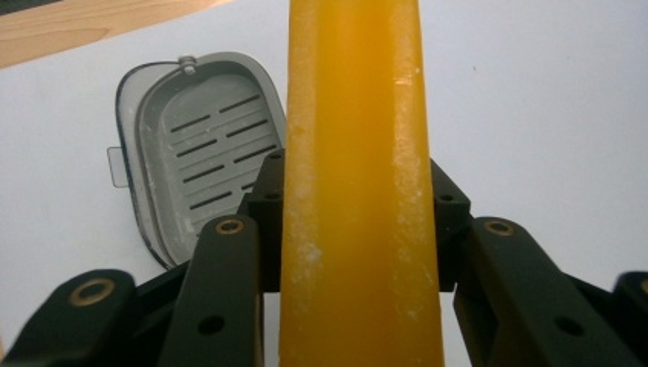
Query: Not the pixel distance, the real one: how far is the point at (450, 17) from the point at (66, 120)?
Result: 0.299 m
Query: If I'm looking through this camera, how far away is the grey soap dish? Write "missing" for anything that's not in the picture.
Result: 0.189 m
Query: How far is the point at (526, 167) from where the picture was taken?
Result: 0.250 m
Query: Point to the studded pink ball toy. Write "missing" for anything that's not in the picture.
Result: missing
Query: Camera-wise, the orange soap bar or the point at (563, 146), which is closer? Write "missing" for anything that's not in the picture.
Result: The orange soap bar
